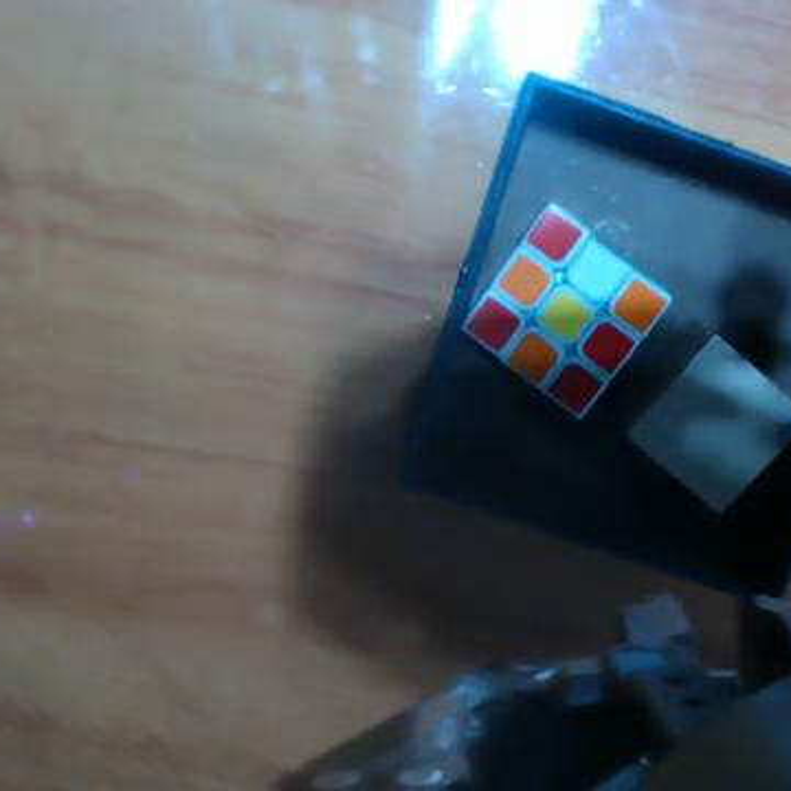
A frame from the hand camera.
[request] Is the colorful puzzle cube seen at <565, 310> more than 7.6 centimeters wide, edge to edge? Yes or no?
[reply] No
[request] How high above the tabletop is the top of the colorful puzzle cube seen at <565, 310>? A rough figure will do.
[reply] It reaches 6 centimeters.
